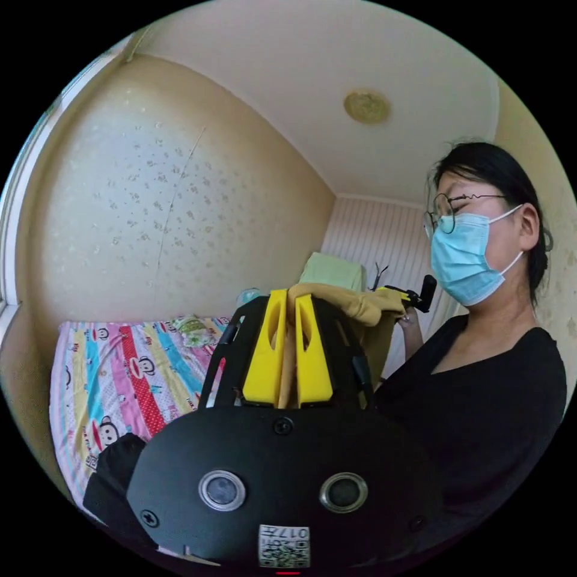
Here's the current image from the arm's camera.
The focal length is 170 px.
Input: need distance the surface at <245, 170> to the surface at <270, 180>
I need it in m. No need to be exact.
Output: approximately 0.4 m
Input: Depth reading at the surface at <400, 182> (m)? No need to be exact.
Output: approximately 1.9 m
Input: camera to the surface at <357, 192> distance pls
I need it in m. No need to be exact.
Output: approximately 2.7 m
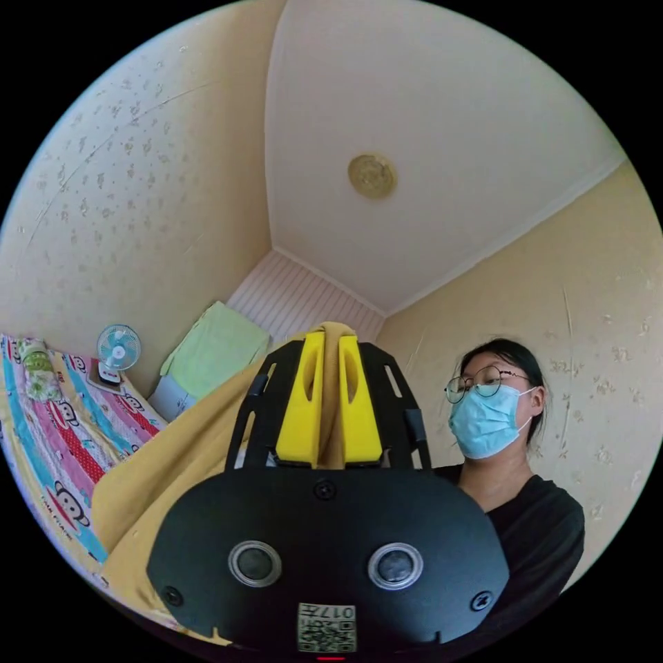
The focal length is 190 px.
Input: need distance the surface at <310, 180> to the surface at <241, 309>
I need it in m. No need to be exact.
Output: approximately 2.1 m
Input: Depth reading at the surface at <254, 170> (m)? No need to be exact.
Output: approximately 1.6 m
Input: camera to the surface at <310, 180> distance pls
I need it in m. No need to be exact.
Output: approximately 1.6 m
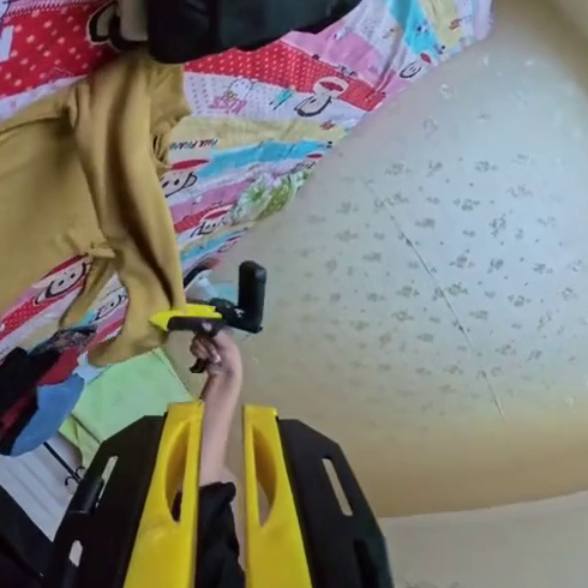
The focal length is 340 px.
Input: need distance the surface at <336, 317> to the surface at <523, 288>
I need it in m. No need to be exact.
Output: approximately 1.2 m
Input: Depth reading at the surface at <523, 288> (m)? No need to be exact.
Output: approximately 1.8 m
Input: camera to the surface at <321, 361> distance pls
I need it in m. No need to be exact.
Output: approximately 2.5 m
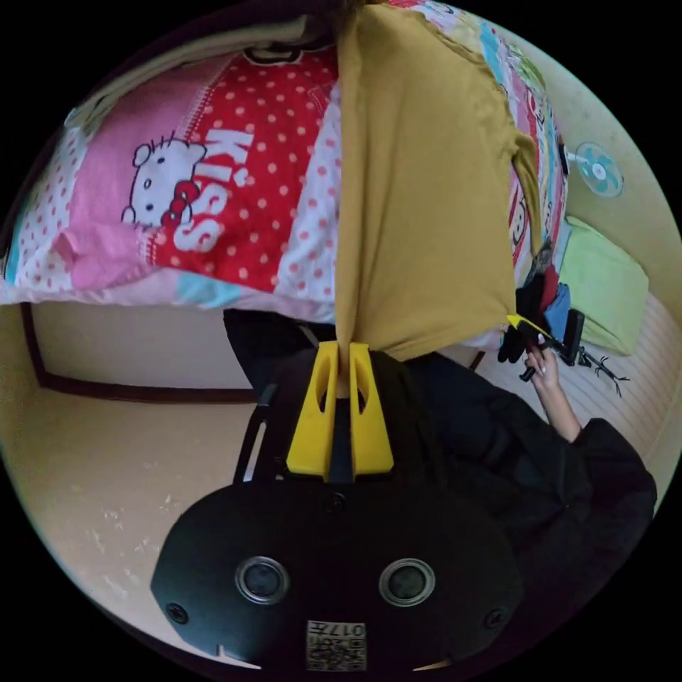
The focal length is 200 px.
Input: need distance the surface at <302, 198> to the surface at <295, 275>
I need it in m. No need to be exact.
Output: approximately 0.1 m
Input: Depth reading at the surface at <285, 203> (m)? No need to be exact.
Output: approximately 0.2 m
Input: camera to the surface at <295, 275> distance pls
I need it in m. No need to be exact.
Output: approximately 0.2 m
